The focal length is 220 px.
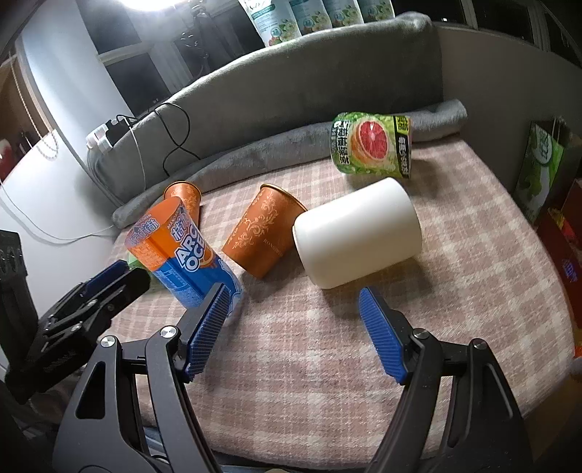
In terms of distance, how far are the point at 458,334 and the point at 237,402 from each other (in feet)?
0.66

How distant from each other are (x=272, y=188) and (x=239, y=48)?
1.07 metres

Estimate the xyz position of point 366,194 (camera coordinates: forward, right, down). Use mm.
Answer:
(170, 60, -28)

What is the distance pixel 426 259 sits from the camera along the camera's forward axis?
184 mm

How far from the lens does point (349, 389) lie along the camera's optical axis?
139mm

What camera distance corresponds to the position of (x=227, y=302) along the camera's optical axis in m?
0.11

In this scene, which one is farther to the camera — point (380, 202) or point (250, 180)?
point (250, 180)

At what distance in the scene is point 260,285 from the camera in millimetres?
236

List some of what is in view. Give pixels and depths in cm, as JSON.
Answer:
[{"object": "copper cup", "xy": [261, 233], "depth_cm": 21.2}, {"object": "white cup", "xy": [357, 237], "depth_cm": 16.0}, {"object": "cloth", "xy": [473, 277], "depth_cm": 15.1}]

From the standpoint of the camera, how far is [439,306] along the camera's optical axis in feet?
0.50

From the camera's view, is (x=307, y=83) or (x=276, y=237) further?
(x=307, y=83)

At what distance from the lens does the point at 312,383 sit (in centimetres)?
15.2

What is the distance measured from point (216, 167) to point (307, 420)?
39.7 centimetres

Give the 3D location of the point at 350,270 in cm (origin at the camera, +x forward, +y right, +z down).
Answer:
(16.9, 4.6, 3.1)

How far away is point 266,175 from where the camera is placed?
37.8cm

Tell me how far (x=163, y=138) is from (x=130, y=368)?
1.459 ft

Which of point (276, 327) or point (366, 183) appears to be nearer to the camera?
point (276, 327)

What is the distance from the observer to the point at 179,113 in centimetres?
33.8
